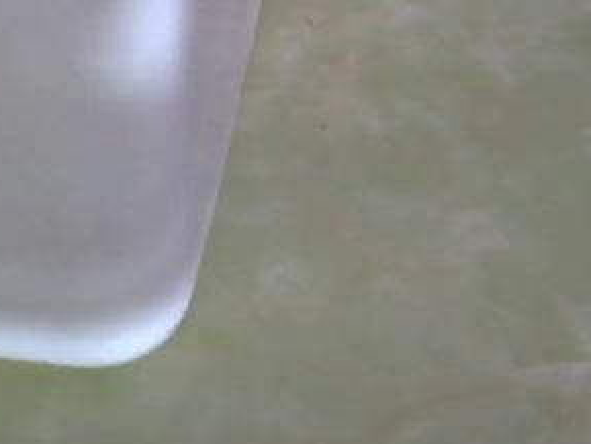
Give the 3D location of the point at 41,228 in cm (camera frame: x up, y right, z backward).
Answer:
(-0.1, -4.0, -12.1)

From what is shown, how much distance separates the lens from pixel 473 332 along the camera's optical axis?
6.94 inches

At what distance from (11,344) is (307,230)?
2.94 inches

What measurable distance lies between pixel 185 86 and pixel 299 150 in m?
0.095

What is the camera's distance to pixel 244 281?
0.596 ft

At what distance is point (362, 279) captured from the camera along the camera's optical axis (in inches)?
7.24

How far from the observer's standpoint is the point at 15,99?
9.6 cm

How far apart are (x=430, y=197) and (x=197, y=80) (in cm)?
8.5

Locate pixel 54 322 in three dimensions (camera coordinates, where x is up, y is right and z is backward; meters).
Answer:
(-0.019, -0.045, -0.144)

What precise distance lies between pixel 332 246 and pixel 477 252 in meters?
0.033

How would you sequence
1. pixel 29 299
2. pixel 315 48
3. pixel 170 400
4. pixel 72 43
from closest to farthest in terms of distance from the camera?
pixel 72 43 < pixel 29 299 < pixel 170 400 < pixel 315 48

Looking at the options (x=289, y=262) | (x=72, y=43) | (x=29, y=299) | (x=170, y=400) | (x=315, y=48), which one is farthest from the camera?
(x=315, y=48)

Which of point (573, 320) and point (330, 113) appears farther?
point (330, 113)

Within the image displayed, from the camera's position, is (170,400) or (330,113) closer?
(170,400)

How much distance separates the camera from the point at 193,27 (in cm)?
11.5

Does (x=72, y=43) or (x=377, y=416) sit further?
(x=377, y=416)

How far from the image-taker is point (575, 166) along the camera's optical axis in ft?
0.686

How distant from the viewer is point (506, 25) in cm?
24.6

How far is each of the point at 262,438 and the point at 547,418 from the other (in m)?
0.057

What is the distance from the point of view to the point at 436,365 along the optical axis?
0.560 feet

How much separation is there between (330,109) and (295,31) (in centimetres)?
3.5

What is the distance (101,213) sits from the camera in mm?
120

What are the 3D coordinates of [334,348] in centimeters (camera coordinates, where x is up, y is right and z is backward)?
(-2.7, 0.8, -17.2)
